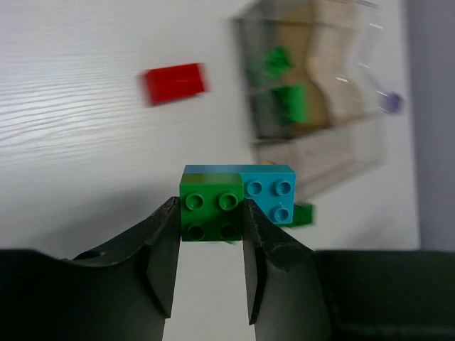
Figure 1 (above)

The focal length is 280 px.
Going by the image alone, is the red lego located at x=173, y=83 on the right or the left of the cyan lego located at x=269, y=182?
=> Left
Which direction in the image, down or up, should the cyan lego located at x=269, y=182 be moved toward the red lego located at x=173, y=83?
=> Up
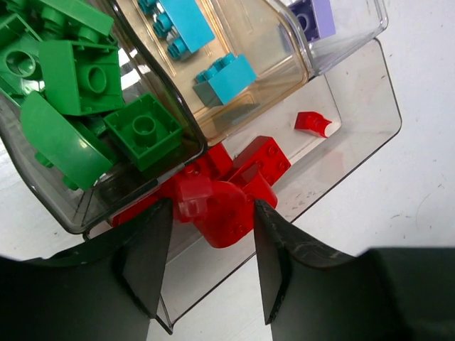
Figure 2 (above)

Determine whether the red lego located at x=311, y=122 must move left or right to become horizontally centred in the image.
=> Left
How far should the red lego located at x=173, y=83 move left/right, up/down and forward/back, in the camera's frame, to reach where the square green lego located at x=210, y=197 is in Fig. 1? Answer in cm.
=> 4.4 cm right, 10.2 cm down, 14.6 cm back
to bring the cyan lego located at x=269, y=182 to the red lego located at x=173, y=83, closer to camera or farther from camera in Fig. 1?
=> Farther
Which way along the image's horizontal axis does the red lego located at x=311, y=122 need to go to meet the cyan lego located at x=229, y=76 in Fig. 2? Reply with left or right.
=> Left
